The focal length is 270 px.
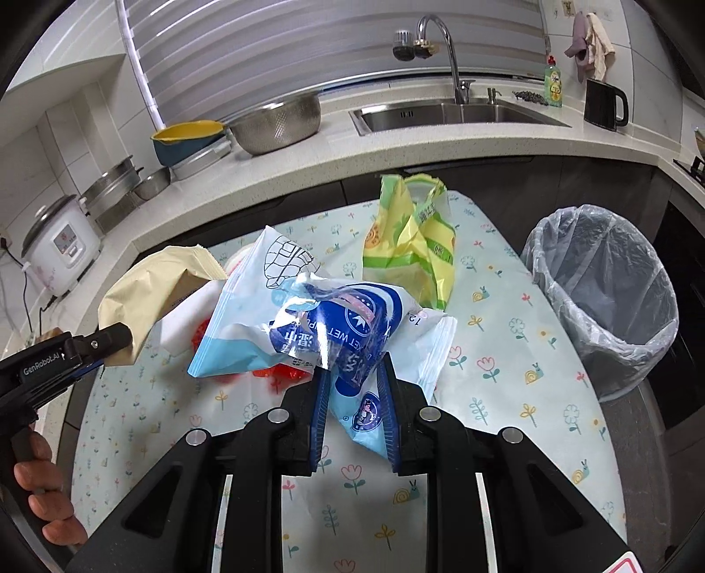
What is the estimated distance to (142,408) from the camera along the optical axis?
247mm

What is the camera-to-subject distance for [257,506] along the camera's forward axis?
0.141 feet

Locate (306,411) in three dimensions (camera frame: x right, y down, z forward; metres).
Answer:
(-0.015, 0.036, 0.080)

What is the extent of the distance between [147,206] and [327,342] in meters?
0.92

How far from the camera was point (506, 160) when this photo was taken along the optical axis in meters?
0.42

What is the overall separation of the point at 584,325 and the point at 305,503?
0.28m

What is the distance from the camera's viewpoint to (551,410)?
0.16 metres

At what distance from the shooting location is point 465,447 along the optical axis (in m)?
0.06

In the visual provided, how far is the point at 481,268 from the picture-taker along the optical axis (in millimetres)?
273

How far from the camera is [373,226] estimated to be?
0.21m

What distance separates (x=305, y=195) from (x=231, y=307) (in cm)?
40.7

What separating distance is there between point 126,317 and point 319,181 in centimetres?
38.3

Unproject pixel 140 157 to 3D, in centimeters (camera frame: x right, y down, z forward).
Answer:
(-90.9, -59.3, 77.7)

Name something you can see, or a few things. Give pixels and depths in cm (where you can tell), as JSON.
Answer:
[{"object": "yellow-green plastic bag", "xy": [414, 243], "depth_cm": 21.1}, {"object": "black mug", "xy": [604, 106]}, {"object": "sink", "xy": [445, 113], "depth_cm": 74.3}]

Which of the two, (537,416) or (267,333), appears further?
(537,416)

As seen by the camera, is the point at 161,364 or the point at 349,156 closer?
the point at 161,364

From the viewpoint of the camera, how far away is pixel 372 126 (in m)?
0.78

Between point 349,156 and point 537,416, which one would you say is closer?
point 537,416
